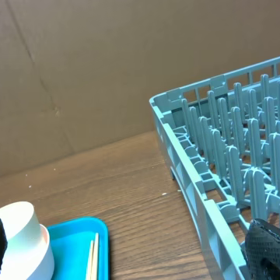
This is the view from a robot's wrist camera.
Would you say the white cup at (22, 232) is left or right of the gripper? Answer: The white cup at (22, 232)? left.
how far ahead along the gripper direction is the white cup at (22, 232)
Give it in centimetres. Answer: Roughly 14.3 centimetres.
